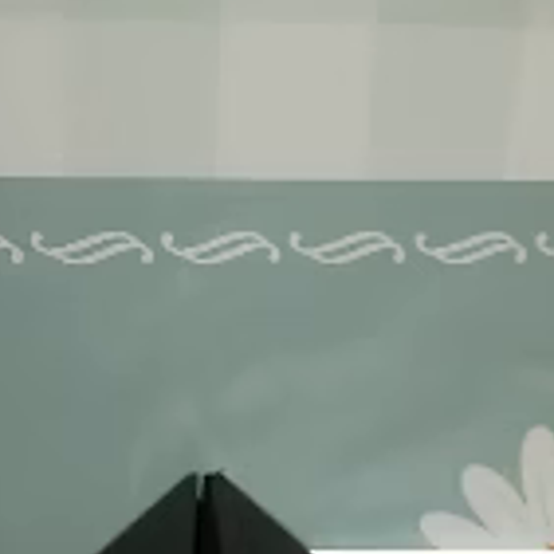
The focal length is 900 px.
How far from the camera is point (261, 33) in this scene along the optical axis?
0.817 ft

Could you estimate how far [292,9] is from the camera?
0.815 ft

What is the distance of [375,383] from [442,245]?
4.7 cm

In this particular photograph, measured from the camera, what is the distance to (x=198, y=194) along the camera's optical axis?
0.846 ft

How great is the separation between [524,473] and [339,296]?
0.087 metres

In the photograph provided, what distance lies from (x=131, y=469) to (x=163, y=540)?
13.0 cm

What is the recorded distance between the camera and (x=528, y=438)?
0.295 m

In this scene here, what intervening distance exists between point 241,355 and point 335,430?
40 millimetres

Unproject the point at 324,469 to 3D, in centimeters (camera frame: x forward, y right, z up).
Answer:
(28.9, 1.5, -6.2)

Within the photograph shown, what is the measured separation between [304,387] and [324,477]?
3.2cm

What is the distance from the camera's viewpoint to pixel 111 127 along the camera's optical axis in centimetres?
24.8

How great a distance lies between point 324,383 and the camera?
281 mm

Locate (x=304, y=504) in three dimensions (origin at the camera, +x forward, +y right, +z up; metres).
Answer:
(0.291, 0.009, -0.074)

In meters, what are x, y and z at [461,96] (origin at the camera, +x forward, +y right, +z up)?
(0.263, 0.052, 0.051)

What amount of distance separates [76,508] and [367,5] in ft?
0.569

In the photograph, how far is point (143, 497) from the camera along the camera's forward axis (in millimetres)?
282

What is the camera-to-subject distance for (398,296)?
10.91 inches

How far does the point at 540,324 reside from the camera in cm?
28.6
